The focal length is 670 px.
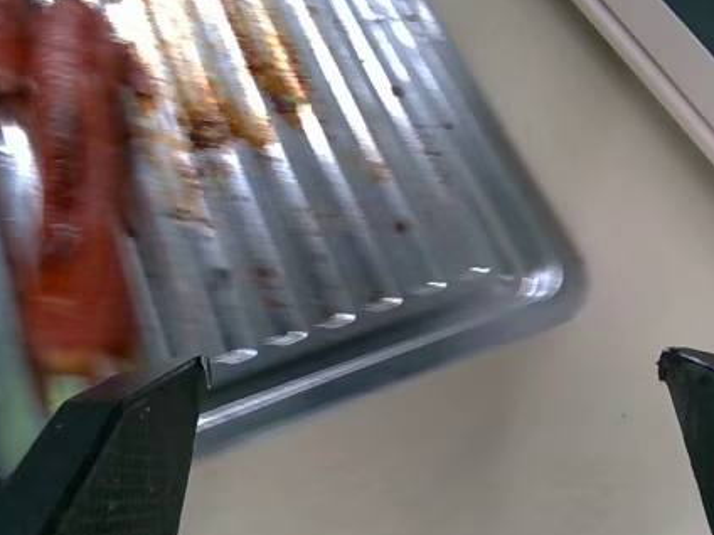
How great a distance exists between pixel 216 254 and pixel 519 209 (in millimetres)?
97

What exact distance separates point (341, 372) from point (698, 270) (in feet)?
0.43

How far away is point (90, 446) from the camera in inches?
2.66

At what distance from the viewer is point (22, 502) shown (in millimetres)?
62

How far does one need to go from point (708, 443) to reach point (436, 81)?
17.3 centimetres

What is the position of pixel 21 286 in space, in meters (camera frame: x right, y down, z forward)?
(-0.079, 0.005, 0.163)

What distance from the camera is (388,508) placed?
6.87 inches

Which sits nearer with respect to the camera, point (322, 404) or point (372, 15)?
point (322, 404)

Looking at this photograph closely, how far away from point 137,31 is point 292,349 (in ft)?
0.39

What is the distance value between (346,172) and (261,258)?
4.0cm

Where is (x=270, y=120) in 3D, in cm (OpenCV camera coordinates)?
(-2.7, -4.6, 21.5)

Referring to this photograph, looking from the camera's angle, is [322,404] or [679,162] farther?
[679,162]

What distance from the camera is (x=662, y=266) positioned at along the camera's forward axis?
0.22m

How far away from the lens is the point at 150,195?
0.644 ft

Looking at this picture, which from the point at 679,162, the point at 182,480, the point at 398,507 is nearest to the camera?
the point at 182,480

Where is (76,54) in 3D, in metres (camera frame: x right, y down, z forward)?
(-0.076, -0.058, 0.191)

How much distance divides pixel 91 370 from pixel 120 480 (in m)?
0.09

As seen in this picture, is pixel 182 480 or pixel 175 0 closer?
pixel 182 480

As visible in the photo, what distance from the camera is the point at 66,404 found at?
0.254ft

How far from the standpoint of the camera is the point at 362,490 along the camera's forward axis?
6.92 inches

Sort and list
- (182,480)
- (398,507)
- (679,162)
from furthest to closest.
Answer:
(679,162), (398,507), (182,480)

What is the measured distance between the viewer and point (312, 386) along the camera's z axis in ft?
0.58

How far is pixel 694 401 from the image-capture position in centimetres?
8.8
